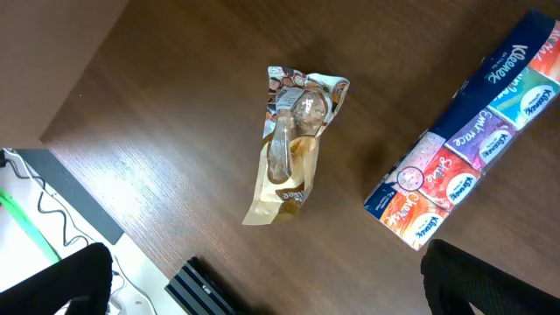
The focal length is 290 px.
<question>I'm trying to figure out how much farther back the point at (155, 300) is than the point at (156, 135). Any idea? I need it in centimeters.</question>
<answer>about 94.6 centimetres</answer>
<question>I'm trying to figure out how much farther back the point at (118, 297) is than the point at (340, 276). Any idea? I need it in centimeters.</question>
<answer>about 105.6 centimetres</answer>
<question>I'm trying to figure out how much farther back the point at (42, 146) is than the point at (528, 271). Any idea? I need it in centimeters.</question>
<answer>about 17.3 centimetres</answer>
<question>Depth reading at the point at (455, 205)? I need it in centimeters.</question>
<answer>about 30.0 centimetres</answer>
